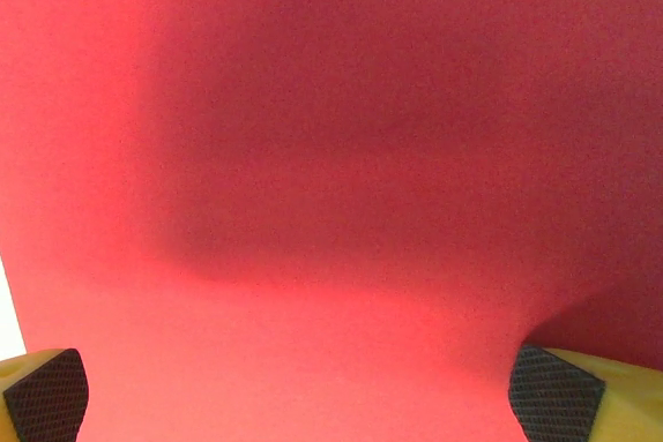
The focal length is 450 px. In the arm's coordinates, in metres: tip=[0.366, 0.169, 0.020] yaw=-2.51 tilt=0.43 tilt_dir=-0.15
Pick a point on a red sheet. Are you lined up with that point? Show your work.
Red sheet: at (299, 166)
Where the gripper would land: (315, 347)
Error right in the image: about -0.003 m
Error up in the image: about 0.041 m
Image right, in the arm's axes = (cos(yaw), sin(yaw)) = (cos(-2.51), sin(-2.51)) = (-0.807, -0.590)
Image up, in the arm's axes = (-sin(yaw), cos(yaw)) = (0.590, -0.807)
Move = error right * image right + error up * image up = -0.003 * (-0.807, -0.590) + 0.041 * (0.590, -0.807) = (0.027, -0.031) m
Goal = tip + move = (0.366, 0.169) + (0.027, -0.031) = (0.393, 0.138) m
Distance to move = sqrt(0.027^2 + (-0.031)^2) = 0.041 m
Lined up (within 0.02 m)? 0.041 >= 0.02, so no
